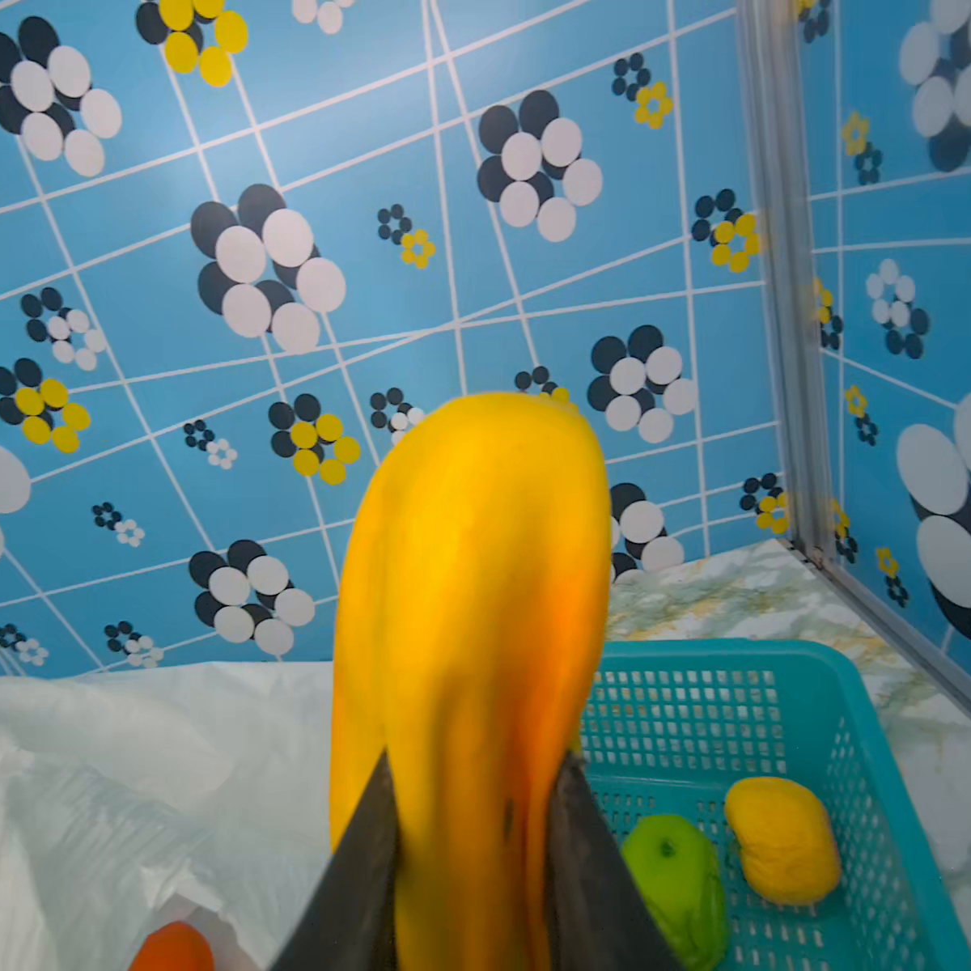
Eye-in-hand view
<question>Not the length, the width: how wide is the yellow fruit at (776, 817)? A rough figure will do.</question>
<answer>Looks like 5 centimeters.</answer>
